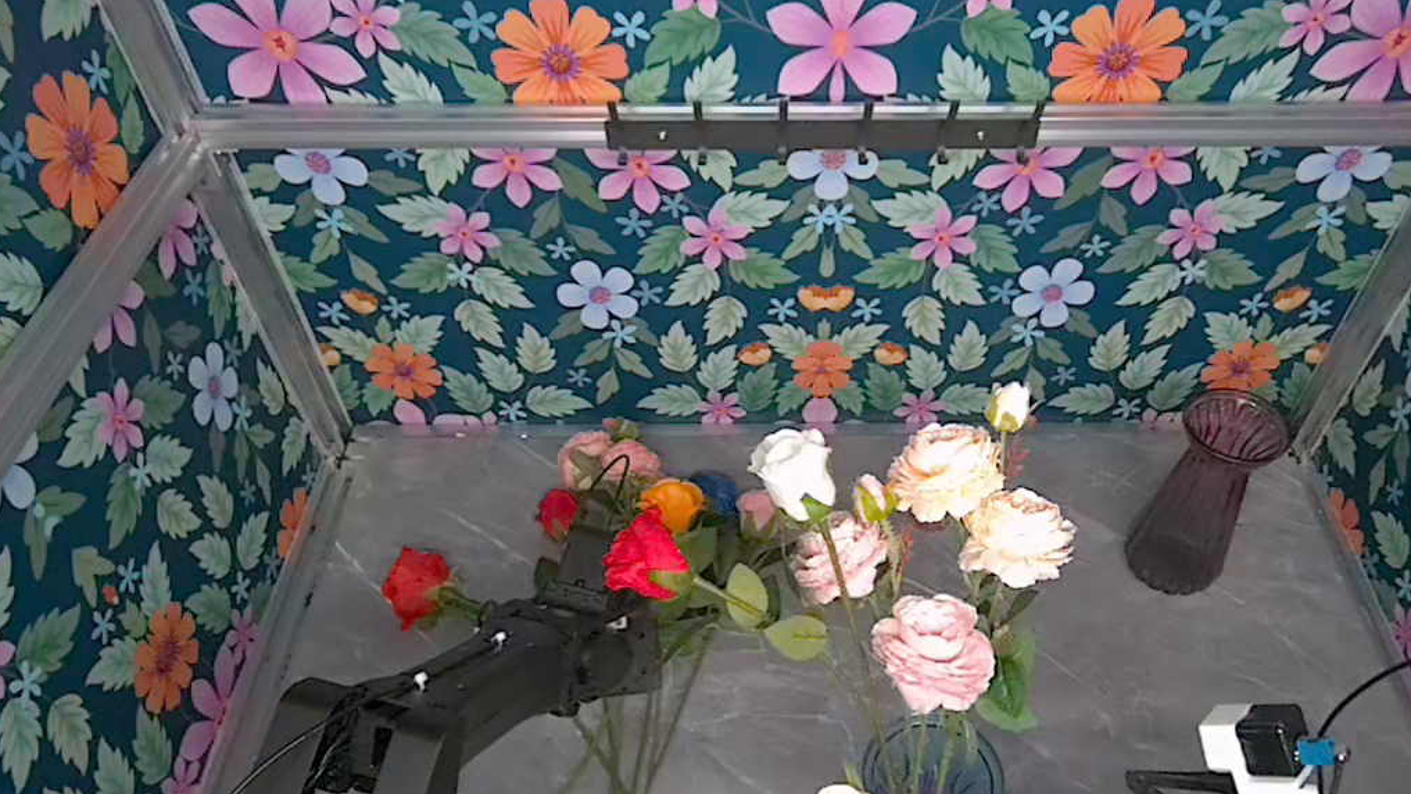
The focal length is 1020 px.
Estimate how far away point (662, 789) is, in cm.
93.9
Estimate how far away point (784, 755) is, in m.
0.96
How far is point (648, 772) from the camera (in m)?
0.94
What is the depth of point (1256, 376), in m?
1.20
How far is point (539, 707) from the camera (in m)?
0.67
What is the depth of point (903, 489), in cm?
67.4
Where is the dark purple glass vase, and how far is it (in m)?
(1179, 542), 1.092 m
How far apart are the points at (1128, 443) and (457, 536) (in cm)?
79.6
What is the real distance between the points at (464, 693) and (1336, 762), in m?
0.47
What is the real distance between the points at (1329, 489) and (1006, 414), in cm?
78.2
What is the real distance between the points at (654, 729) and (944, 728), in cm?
34.2
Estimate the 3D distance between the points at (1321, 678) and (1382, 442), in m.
0.29
